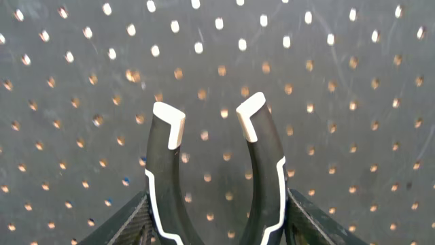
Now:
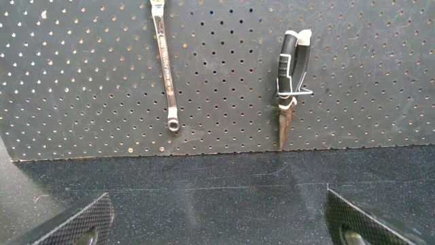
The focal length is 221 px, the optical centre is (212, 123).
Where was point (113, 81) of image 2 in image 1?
out of view
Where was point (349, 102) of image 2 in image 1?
out of view
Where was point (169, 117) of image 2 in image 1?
out of view
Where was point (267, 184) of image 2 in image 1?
out of view
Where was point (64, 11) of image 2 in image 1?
out of view
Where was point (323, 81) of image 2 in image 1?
out of view
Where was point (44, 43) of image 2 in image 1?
out of view
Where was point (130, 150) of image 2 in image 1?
out of view
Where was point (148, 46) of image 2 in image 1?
out of view
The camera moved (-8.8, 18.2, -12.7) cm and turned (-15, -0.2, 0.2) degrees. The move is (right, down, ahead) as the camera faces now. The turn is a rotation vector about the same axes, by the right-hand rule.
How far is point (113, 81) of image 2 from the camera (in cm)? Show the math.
Match in image 1: out of view, so can't triangulate
Estimated depth ≈ 32.0 cm
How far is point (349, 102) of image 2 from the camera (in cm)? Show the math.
Match in image 1: out of view, so can't triangulate
Estimated depth ≈ 32.7 cm
